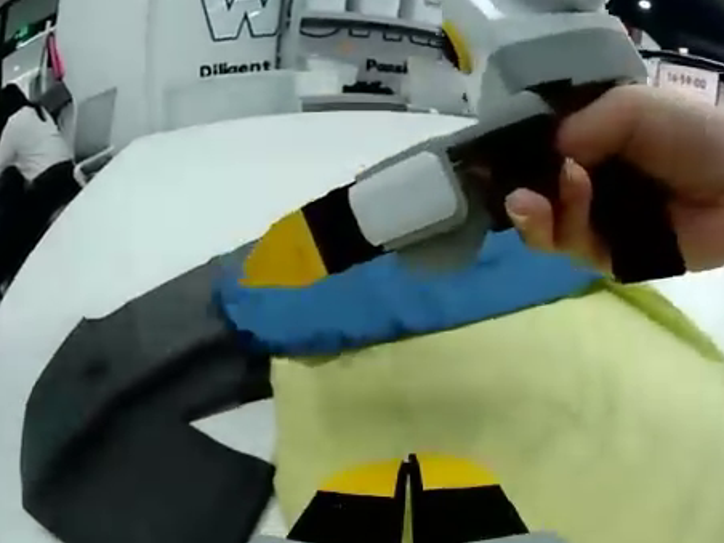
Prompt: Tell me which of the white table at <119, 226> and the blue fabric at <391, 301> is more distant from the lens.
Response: white table

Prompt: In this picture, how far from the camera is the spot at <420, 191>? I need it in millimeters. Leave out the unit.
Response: 87

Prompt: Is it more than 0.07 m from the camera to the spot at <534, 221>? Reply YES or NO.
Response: YES

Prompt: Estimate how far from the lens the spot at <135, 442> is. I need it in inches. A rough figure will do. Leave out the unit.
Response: 5

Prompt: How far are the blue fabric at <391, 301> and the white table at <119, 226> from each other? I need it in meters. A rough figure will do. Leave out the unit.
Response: 0.33

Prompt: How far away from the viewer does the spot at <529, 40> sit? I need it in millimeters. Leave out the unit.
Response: 78

